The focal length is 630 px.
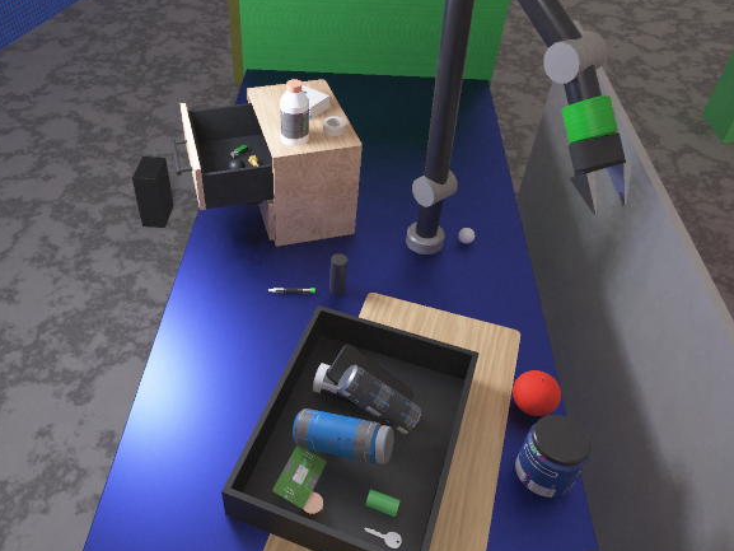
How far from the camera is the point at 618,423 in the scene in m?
1.421

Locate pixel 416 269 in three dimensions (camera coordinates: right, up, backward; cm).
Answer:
(10.4, 1.4, -138.9)

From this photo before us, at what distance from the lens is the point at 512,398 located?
3.829ft

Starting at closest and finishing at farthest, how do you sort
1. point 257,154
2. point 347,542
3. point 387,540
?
point 347,542 < point 387,540 < point 257,154

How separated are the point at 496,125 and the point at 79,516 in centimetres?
155.7

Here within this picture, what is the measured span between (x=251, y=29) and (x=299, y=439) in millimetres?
1393

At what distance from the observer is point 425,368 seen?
1194 mm

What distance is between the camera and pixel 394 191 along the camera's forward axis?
5.193 ft

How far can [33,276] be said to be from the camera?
2198mm

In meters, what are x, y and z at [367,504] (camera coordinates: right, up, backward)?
(-0.001, -0.350, -0.977)

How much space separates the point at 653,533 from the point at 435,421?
1.585 ft

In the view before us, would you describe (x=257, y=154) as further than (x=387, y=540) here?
Yes

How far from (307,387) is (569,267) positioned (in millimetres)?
941

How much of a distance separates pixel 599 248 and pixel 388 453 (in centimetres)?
87.3

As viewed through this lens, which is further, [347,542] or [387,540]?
[387,540]

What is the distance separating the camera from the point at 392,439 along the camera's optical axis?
3.230ft

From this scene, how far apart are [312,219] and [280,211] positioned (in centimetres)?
7.9

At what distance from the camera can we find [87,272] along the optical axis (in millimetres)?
2234

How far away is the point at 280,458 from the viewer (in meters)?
1.033

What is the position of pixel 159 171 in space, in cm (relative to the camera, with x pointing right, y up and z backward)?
(-78.0, 39.4, -231.5)

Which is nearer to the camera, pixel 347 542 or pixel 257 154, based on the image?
pixel 347 542

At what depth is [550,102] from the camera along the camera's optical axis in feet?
6.764

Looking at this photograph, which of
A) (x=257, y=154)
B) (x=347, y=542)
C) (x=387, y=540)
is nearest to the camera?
(x=347, y=542)
